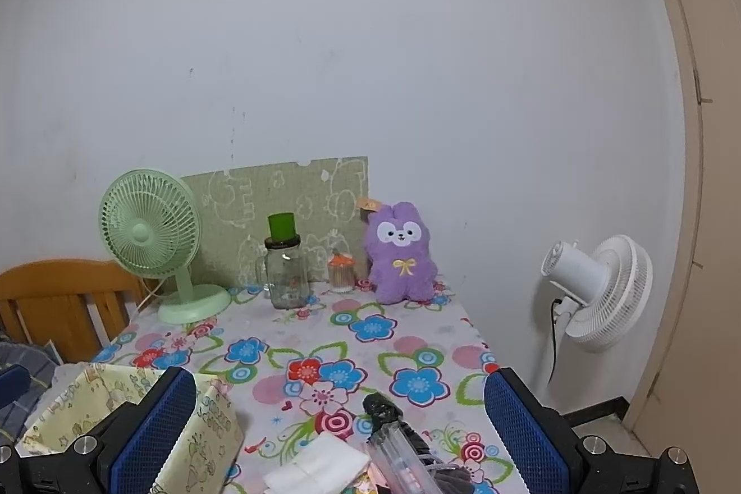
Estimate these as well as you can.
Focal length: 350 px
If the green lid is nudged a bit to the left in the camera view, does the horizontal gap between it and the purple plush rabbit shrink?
no
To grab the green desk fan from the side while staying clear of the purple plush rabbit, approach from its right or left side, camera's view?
left
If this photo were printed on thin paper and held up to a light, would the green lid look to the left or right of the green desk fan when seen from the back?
left
